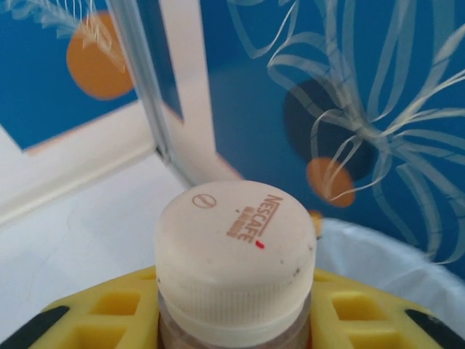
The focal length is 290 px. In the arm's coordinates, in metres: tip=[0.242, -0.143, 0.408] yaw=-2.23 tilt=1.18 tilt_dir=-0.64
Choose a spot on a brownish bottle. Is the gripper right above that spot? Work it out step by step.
Brownish bottle: at (234, 248)
Where the gripper would land: (235, 276)
Offset right in the image ≈ 0.001 m
Offset up in the image ≈ -0.009 m (measured parallel to the ground, though from here the point appears above the landing spot)
Image right, in the arm's axes = (cos(yaw), sin(yaw)) = (cos(-2.23), sin(-2.23)) = (-0.612, -0.790)
Image up, in the arm's axes = (-sin(yaw), cos(yaw)) = (0.790, -0.612)
Move = offset right · image right + offset up · image up = 0.001 · (-0.612, -0.790) + (-0.009) · (0.790, -0.612) = (-0.008, 0.005) m
New position = tip + move = (0.242, -0.143) + (-0.008, 0.005) = (0.234, -0.138) m
Length of the move = √((-0.008)² + 0.005²) = 0.009 m
Lined up (within 0.02 m)? 0.009 < 0.02, so yes
